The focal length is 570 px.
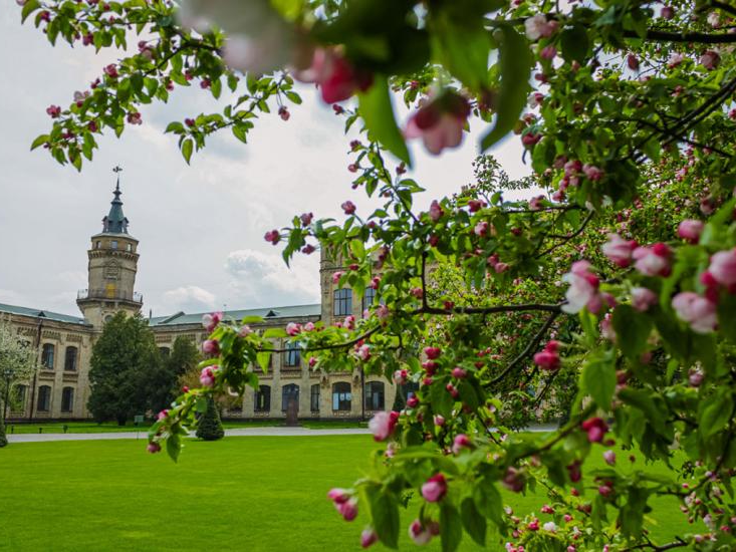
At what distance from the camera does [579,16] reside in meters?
2.14

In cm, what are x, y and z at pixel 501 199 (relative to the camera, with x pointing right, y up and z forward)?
(74, 43, 321)

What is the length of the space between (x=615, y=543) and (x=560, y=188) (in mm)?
2584

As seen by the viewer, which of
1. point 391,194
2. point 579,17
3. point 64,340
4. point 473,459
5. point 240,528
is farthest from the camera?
point 64,340

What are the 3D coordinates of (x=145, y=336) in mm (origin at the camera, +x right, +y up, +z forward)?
(-16574, -4518, 42353)

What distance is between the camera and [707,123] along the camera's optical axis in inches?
126

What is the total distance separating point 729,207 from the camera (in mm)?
1099

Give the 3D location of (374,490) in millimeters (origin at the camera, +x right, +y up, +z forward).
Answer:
(15, -528, 1413)

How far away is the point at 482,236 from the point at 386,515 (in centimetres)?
192

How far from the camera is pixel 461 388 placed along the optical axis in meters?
2.17

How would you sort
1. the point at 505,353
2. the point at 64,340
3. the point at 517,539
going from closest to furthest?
the point at 517,539
the point at 505,353
the point at 64,340

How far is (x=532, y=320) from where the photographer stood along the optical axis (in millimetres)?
6670

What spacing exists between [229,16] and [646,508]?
2.07 metres

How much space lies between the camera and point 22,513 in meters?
9.27

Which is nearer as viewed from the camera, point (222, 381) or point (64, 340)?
point (222, 381)

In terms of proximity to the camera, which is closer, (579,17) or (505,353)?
(579,17)

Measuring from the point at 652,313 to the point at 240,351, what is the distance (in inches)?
79.8

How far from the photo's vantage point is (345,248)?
3.43 m

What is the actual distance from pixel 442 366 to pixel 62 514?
9.30 meters

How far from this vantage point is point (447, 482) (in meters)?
1.44

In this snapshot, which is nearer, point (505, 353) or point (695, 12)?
point (695, 12)

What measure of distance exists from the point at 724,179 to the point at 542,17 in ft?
3.14

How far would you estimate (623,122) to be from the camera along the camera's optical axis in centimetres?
326
